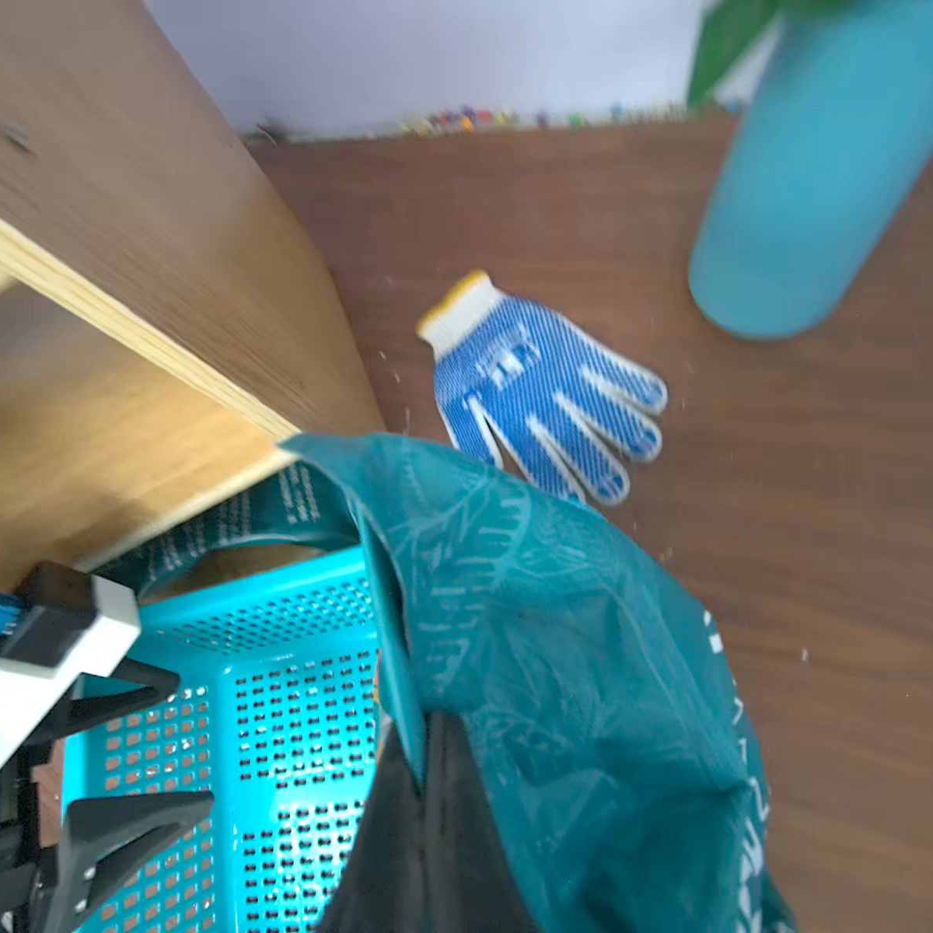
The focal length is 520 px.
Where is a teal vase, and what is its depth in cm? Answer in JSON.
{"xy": [815, 186], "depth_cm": 26.1}
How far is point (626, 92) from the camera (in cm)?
47.4
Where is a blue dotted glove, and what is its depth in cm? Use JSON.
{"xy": [545, 397], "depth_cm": 40.5}
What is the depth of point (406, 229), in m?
0.489
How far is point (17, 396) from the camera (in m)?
0.326
